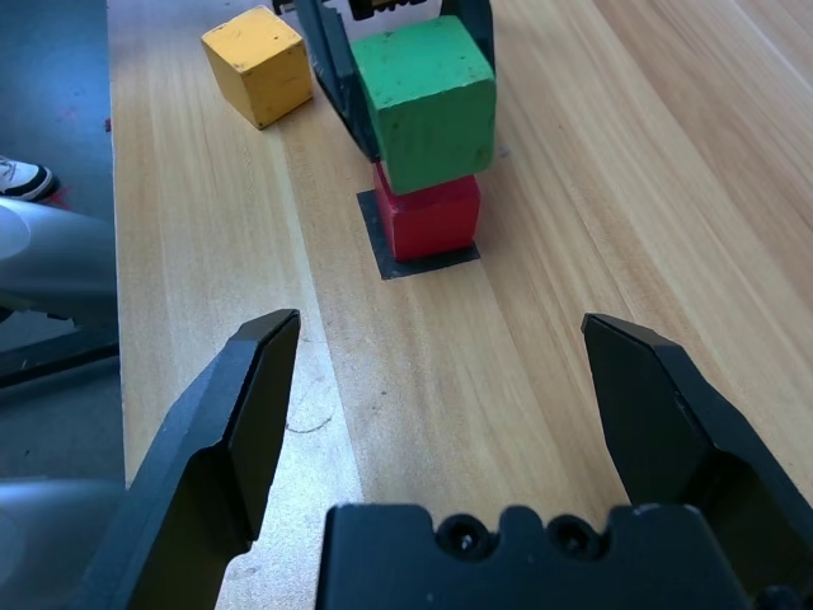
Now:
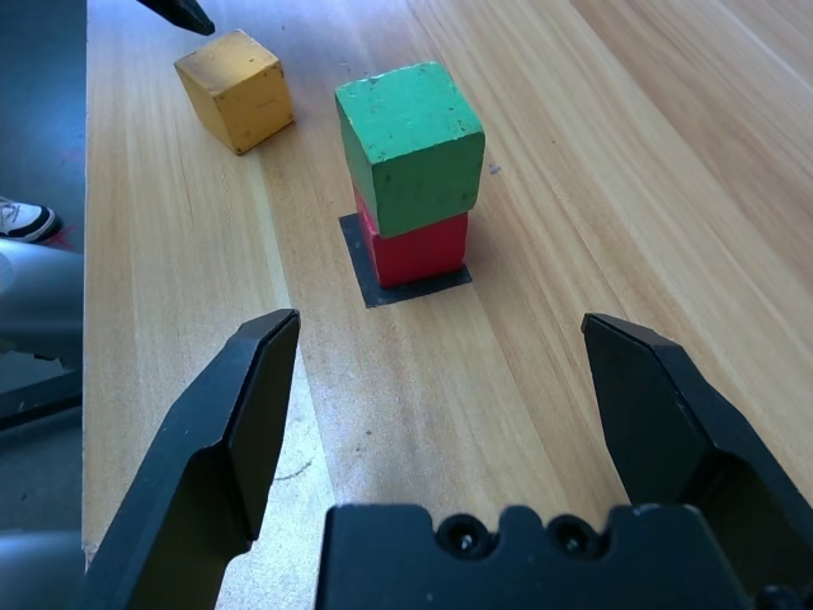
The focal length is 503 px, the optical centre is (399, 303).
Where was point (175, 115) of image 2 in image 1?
[198, 86]
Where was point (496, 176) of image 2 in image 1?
[505, 159]
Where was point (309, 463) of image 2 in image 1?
[329, 418]
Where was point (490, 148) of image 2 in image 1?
[501, 128]
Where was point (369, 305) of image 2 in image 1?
[384, 277]
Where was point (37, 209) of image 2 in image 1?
[34, 167]
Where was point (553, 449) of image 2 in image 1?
[549, 411]
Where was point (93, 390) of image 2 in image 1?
[129, 348]
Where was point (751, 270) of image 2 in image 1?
[737, 256]
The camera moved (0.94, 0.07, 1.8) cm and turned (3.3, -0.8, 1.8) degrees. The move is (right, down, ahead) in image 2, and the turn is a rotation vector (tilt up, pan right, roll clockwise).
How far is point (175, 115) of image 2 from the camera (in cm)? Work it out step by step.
Match in image 1: (198, 86)
Lens distortion: small
Corrected for the turn = (198, 86) rotated by (-3.3, 0.8, -1.8) degrees = (204, 127)
Disparity in x = 204 - 175 = 29 px
Pixels from centre = 204 - 399 = -195 px
Depth = (focal length · move right - pixels from centre · move ahead) / disparity = (503 · 0.94 - (-195) · 1.8) / 29 = (472.82 - (-351)) / 29 = 823.82 / 29 = 28.4 cm
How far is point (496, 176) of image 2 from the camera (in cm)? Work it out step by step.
Match in image 1: (505, 159)
Lens distortion: small
Corrected for the turn = (505, 159) rotated by (-3.3, 0.8, -1.8) degrees = (507, 186)
Disparity in x = 507 - 496 = 11 px
Pixels from centre = 507 - 399 = 108 px
Depth = (focal length · move right - pixels from centre · move ahead) / disparity = (503 · 0.94 - 108 · 1.8) / 11 = (472.82 - 194.4) / 11 = 278.42 / 11 = 25.3 cm
